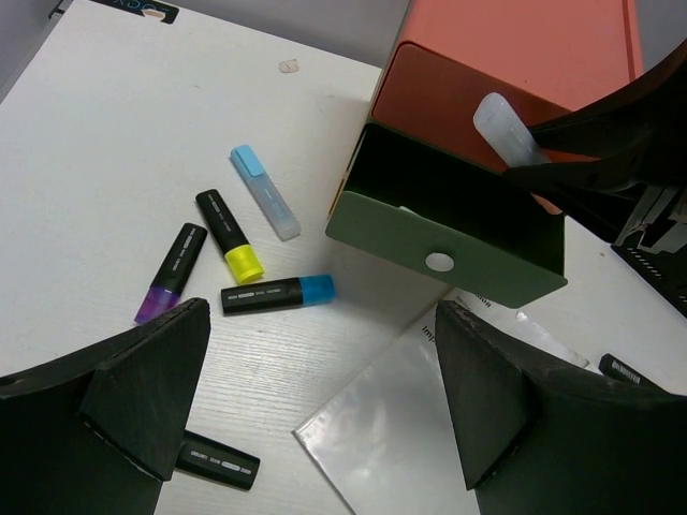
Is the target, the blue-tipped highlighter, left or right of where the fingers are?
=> left
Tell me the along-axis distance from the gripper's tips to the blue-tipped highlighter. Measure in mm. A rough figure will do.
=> 142
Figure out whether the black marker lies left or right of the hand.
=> left
